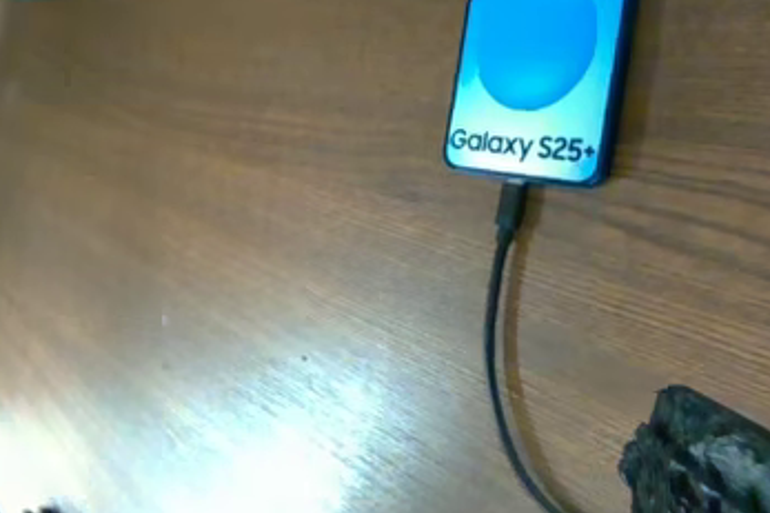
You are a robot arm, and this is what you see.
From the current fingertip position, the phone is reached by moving 10 centimetres to the right, 0 centimetres up and 22 centimetres forward.
